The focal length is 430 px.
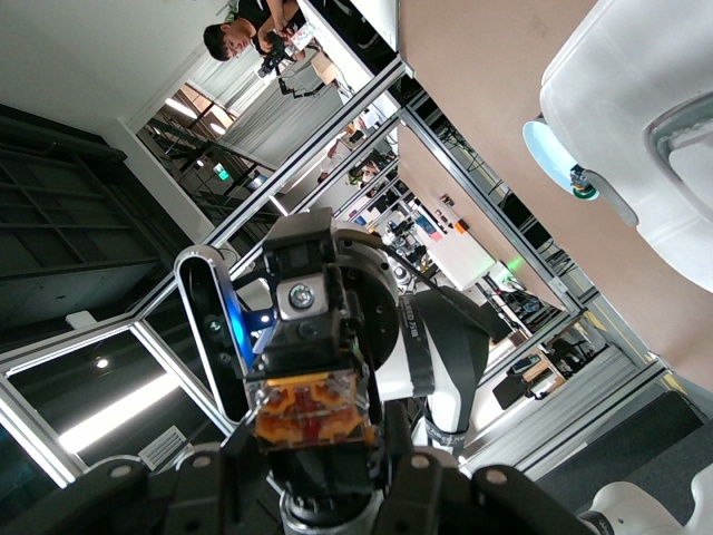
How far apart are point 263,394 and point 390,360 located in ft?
0.82

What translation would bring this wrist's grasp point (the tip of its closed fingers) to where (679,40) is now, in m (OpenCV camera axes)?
(0.165, -0.170, 0.042)

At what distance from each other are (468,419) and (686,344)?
82.6 cm

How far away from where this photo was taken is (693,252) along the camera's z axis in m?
0.33

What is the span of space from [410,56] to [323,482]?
1172 mm

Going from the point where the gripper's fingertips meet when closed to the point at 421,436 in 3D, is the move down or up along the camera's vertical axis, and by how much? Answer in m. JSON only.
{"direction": "down", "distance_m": 0.126}

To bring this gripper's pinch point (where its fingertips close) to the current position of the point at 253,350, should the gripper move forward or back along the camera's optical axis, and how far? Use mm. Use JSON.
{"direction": "forward", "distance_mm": 108}

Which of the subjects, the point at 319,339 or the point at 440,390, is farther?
the point at 440,390

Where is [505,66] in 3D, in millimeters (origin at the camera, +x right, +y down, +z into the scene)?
(244, -340, 718)

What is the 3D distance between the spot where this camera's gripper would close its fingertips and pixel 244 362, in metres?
0.12

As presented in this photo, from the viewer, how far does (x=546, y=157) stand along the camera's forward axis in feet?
2.68

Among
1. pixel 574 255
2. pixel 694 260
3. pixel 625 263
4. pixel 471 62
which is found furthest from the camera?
pixel 574 255

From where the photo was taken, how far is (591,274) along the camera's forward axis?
3.872ft

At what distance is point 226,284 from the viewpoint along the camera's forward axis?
10.30 inches

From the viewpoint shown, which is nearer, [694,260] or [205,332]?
[205,332]

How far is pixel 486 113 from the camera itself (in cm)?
95.0

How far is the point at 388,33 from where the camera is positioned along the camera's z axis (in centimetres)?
113.3

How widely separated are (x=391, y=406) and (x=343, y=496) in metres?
0.03

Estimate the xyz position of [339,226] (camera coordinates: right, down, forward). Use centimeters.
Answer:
(-1.5, -3.1, 31.4)

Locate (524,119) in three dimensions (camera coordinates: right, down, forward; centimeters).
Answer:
(31.1, -28.3, 81.1)

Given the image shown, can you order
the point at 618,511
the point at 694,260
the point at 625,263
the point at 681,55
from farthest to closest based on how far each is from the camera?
the point at 625,263 > the point at 618,511 > the point at 694,260 > the point at 681,55

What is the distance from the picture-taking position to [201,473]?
111 millimetres

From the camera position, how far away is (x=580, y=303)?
189.3 centimetres

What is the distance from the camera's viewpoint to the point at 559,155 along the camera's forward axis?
0.77m

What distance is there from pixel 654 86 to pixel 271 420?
0.27 m

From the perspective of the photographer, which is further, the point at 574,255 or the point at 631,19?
the point at 574,255

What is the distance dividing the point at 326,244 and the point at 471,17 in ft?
2.27
